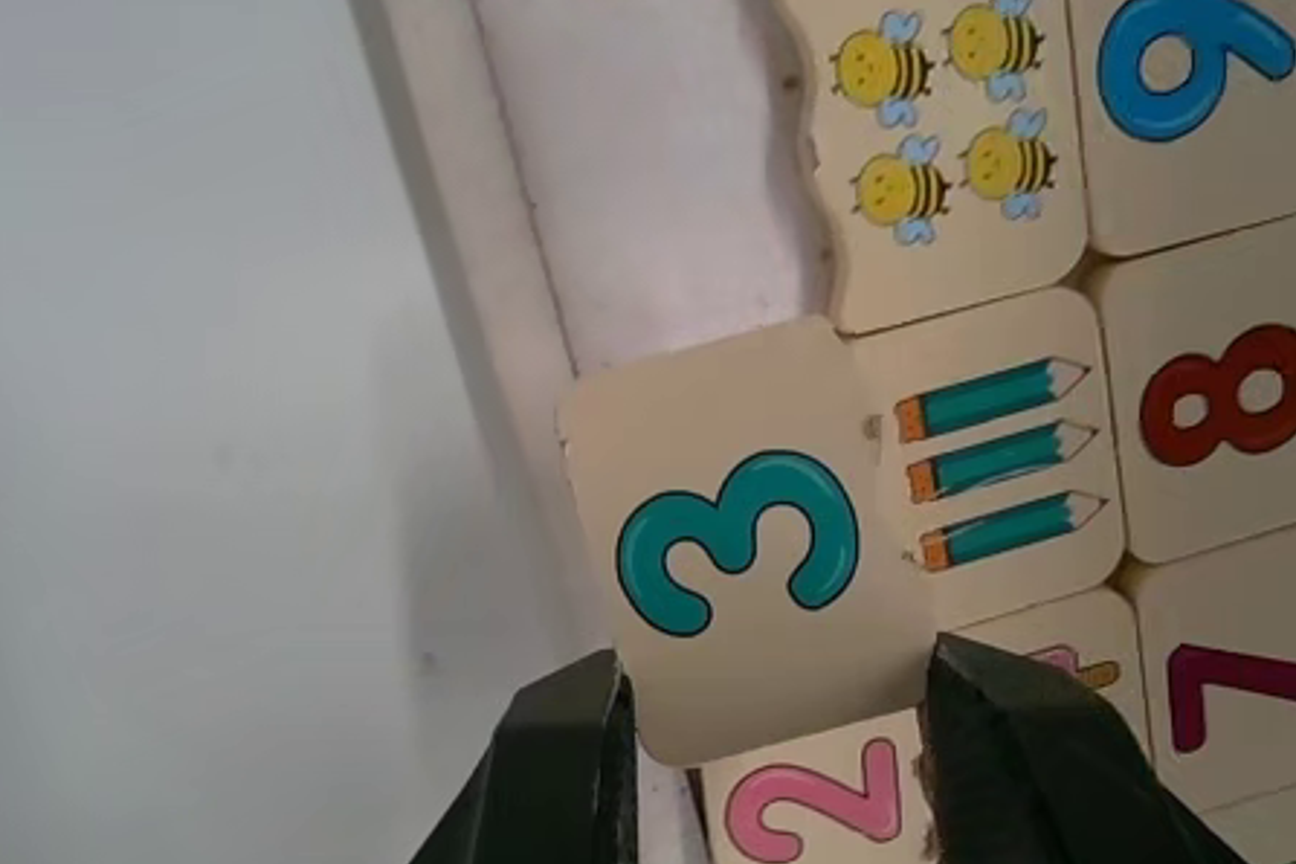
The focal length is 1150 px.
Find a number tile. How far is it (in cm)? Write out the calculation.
Location: (763, 604)
Edges: (694, 351), (800, 733)
Span in pixels = sqrt((800 - 694)**2 + (733 - 351)**2) = 396 px
Real span ~ 3.4 cm
Depth = focal length * real span / span in pixels = 1150 * 3.4 / 396 = 9.9 cm
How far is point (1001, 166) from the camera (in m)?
0.118
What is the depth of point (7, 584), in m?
0.123
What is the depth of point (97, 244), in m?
0.113
